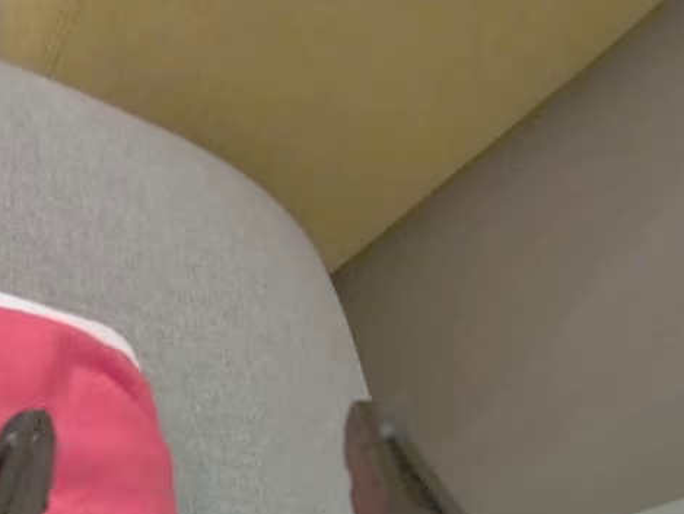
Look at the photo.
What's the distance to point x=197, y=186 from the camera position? 34.7 centimeters
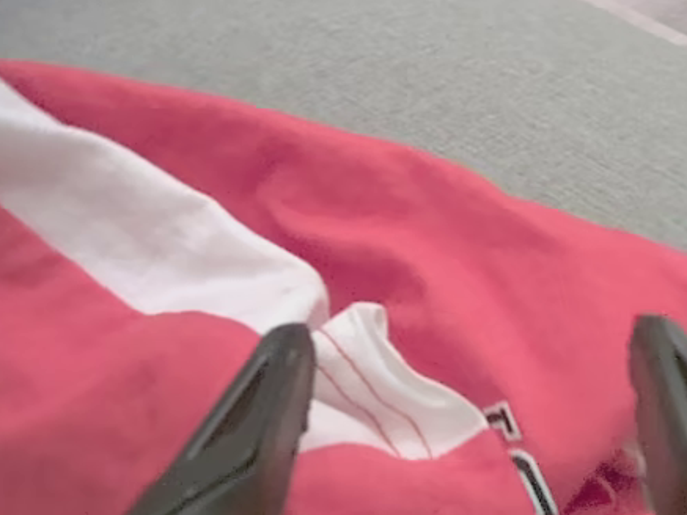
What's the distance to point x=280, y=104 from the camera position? 28.8 centimeters
